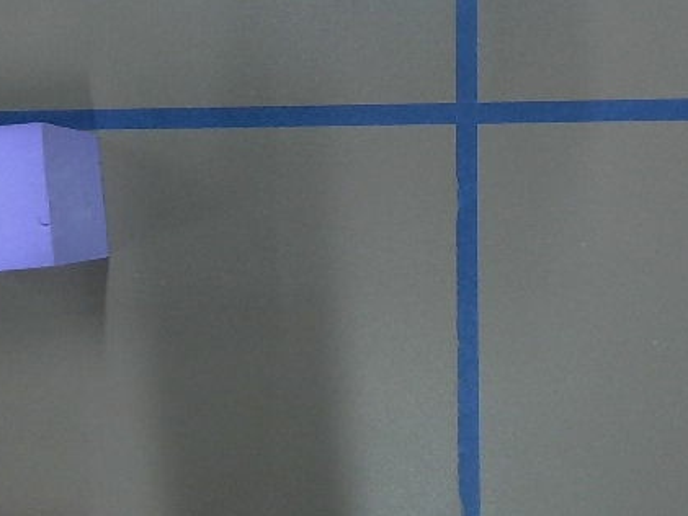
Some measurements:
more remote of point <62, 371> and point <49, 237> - point <62, 371>
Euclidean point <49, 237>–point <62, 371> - 95 mm
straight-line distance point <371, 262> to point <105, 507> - 179 mm
